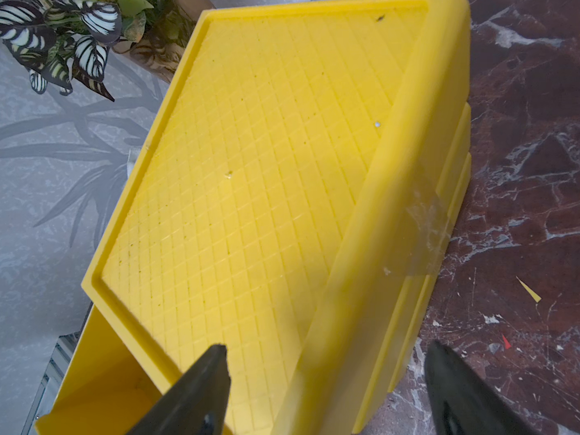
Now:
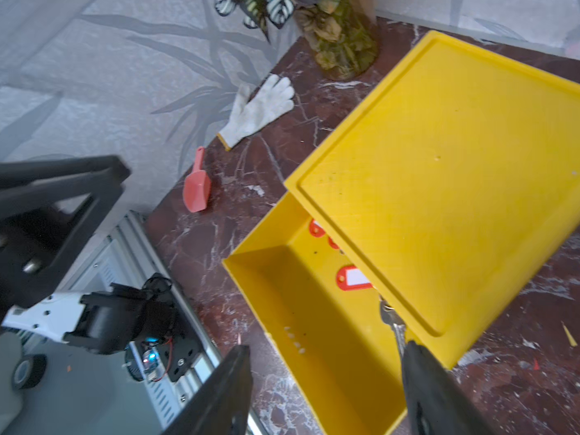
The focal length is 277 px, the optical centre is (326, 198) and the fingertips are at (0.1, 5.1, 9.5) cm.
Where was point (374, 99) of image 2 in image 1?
[158, 125]
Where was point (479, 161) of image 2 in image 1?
[273, 157]
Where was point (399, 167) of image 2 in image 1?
[193, 206]
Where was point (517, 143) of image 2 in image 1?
[308, 112]
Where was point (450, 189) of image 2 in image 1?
[248, 212]
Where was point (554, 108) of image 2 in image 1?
[340, 43]
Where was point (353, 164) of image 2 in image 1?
[149, 222]
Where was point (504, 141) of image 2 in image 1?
[295, 115]
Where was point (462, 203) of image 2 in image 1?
[263, 227]
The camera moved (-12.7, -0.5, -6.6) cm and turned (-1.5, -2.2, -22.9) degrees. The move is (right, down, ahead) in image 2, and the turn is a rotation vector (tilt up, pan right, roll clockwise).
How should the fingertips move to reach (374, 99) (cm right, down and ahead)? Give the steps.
Match in image 1: (158, 125)
Lens distortion: small
Corrected for the turn = (158, 125) rotated by (1.5, 2.2, 22.9) degrees = (213, 62)
Parallax in x = 213 - 374 = -161 px
Pixels from centre = 213 - 326 = -113 px
Depth = (focal length · move right - pixels from centre · move ahead) / parallax = (277 · (-12.7) - (-113) · (-6.6)) / (-161) = (-3517.9 - 745.8) / (-161) = -4263.7 / (-161) = 26.5 cm
Right of the camera ≈ 4.6 cm
Down from the camera ≈ -8.8 cm
From the fingertips = (right, down, depth) - fingertips = (4.6, -8.8, 26.5) - (0.1, 5.1, 9.5) = (4.5, -13.9, 17.0) cm
Is that point where the fingertips would close? no
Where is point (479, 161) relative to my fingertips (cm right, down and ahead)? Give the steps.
Match in image 1: (273, 157)
Lens distortion: small
Corrected for the turn = (273, 157) rotated by (1.5, 2.2, 22.9) degrees = (305, 135)
Parallax in x = 305 - 479 = -174 px
Pixels from centre = 305 - 326 = -21 px
Depth = (focal length · move right - pixels from centre · move ahead) / parallax = (277 · (-12.7) - (-21) · (-6.6)) / (-174) = (-3517.9 - 138.6) / (-174) = -3656.5 / (-174) = 21.0 cm
Right of the camera ≈ 11.7 cm
Down from the camera ≈ -2.6 cm
From the fingertips = (right, down, depth) - fingertips = (11.7, -2.6, 21.0) - (0.1, 5.1, 9.5) = (11.6, -7.7, 11.5) cm
Is that point where the fingertips would close? no
